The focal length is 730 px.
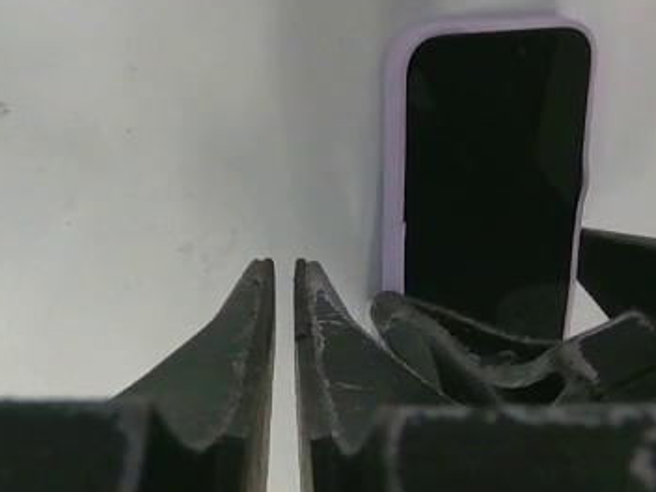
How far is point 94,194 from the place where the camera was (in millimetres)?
207

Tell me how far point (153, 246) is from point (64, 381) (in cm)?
5.0

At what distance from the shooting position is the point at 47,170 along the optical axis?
19.9 centimetres

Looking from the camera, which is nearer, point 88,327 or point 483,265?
point 88,327

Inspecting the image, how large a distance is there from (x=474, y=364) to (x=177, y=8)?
0.124m

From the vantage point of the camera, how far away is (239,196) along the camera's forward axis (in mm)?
226

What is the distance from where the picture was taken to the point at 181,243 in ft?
0.733

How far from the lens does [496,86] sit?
0.242 metres

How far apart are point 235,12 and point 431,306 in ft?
0.365

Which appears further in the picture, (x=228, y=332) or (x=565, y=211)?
(x=565, y=211)

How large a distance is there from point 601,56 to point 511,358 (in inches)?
5.24

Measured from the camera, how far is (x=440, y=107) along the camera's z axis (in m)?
0.237

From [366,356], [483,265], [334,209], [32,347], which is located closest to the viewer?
[366,356]

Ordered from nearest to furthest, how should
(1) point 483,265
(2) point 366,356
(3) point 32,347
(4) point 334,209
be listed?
(2) point 366,356 → (3) point 32,347 → (4) point 334,209 → (1) point 483,265

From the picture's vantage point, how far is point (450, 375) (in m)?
0.192

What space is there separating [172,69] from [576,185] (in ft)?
0.502

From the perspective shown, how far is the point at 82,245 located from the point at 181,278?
0.032 m

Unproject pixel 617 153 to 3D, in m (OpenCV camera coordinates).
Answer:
(0.110, -0.036, 0.282)

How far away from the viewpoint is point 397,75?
0.231 m

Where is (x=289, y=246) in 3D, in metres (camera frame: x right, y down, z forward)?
(-0.013, 0.000, 0.239)

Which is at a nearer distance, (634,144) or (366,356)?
(366,356)

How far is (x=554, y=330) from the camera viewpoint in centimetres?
29.0

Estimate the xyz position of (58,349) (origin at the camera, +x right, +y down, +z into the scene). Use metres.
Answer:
(-0.082, 0.031, 0.220)
